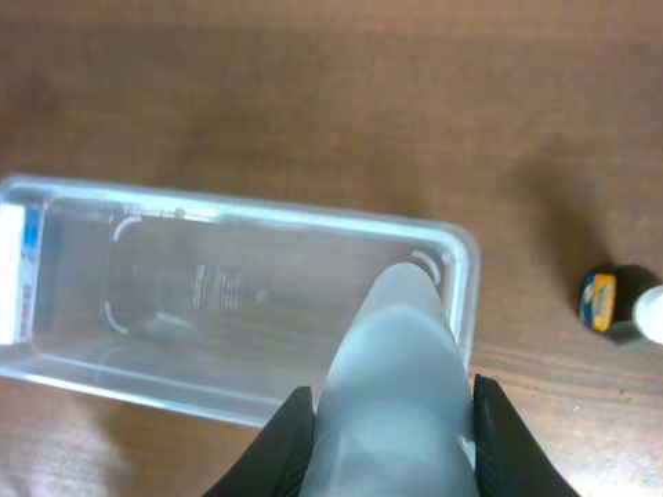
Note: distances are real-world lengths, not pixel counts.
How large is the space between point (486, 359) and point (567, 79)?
22.7cm

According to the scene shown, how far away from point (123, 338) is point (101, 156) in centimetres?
16.3

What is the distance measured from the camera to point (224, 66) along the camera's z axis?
395 millimetres

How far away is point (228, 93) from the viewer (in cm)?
39.3

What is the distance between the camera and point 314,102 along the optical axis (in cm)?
37.6

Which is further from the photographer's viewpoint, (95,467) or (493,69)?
(95,467)

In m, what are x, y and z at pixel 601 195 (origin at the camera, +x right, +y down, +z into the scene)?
(0.206, -0.041, 0.323)

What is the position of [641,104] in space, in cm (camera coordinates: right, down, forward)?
(23.6, -11.0, 31.8)

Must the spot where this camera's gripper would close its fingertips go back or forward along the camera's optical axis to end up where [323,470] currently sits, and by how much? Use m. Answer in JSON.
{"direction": "back", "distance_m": 0.024}

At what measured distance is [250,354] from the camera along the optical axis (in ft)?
1.250

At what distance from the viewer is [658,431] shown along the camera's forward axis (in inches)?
12.19

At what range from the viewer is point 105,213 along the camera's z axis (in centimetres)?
41.4

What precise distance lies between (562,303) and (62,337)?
16.83 inches

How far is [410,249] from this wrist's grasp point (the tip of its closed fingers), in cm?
26.6

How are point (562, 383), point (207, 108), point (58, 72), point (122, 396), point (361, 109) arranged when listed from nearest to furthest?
point (122, 396), point (562, 383), point (361, 109), point (207, 108), point (58, 72)

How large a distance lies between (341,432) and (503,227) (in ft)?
0.980

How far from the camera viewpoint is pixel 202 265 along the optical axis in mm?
392

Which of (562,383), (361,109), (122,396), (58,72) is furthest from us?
(58,72)

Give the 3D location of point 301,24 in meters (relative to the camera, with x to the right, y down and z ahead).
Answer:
(-0.024, -0.190, 0.381)

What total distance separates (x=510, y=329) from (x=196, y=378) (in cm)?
26.2

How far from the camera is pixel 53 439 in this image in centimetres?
42.1

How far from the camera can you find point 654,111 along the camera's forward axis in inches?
12.45

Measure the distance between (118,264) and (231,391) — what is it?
15.0 centimetres

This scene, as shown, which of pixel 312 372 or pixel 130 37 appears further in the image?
pixel 130 37

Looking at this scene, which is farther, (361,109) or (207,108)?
(207,108)

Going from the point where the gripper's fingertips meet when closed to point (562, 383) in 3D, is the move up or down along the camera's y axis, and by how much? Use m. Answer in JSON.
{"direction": "down", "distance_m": 0.068}

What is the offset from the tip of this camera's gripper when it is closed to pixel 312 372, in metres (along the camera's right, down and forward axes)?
(-0.023, 0.066, 0.275)
